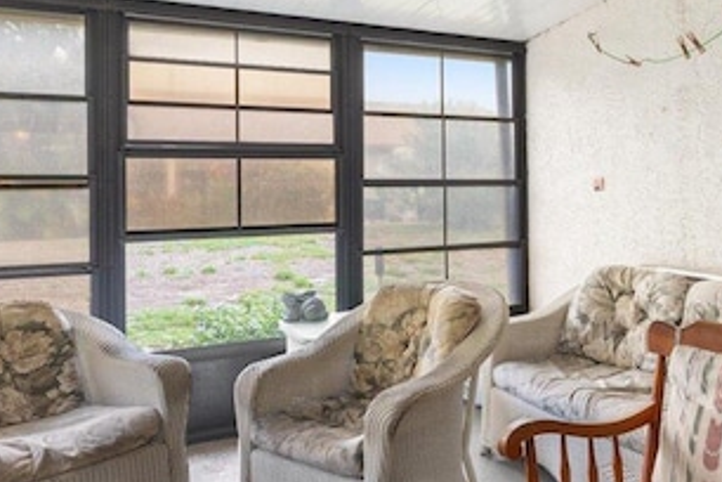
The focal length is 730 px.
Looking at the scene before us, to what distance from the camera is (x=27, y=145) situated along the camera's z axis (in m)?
3.75

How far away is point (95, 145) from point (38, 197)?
346mm

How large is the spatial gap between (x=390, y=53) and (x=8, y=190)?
6.87 feet

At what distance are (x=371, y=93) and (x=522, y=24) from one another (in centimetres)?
99

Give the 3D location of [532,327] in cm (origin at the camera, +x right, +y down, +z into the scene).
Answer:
(81, 40, 336)

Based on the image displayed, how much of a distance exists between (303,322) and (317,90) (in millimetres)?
1312

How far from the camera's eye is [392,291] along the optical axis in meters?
3.07

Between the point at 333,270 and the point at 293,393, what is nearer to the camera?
the point at 293,393

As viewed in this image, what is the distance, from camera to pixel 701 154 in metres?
3.13

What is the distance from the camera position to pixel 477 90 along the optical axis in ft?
14.9

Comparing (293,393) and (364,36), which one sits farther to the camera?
(364,36)

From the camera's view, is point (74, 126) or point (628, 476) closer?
point (628, 476)

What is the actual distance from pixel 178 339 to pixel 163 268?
14.8 inches

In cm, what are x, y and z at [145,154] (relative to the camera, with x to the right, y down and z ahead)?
(-106, -45, 392)

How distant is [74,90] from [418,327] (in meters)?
2.12

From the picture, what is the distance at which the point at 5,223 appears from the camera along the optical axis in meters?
3.73

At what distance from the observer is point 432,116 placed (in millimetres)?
4445

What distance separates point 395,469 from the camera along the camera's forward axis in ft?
7.90

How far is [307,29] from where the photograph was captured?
4126 mm

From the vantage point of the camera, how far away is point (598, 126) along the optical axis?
3.85 m

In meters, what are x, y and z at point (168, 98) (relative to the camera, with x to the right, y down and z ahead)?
(-0.97, -0.75, 3.96)
